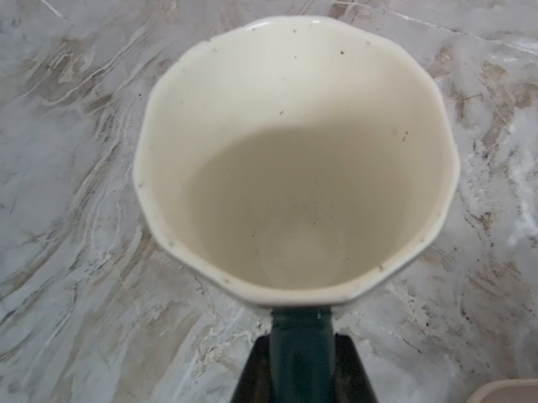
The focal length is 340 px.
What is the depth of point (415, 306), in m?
0.217
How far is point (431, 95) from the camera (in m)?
0.096
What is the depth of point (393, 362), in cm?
20.6
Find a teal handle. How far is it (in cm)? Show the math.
Pixel: (303, 339)
Endpoints: (272, 380), (333, 379)
Size in pixels = √((333 - 272)² + (380 - 379)²) = 61 px
Physical size ≈ 1.2 cm
Distance = focal length × physical size / size in pixels = 340 × 1.2 / 61 = 6.7 cm
